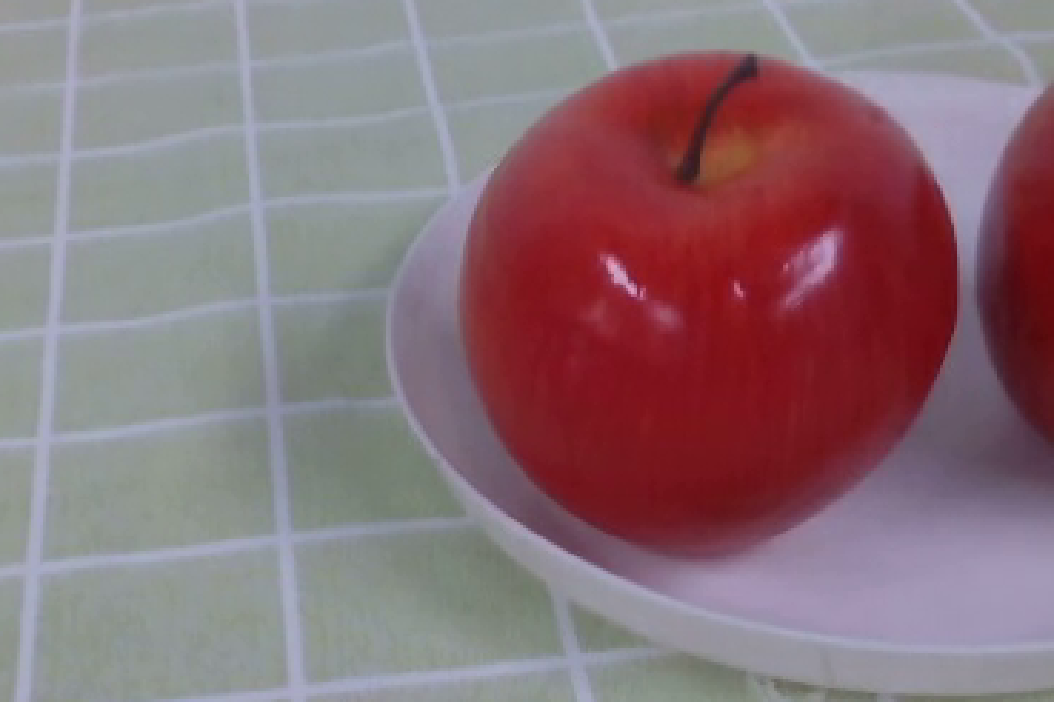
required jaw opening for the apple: 0.081 m.
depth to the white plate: 0.296 m.
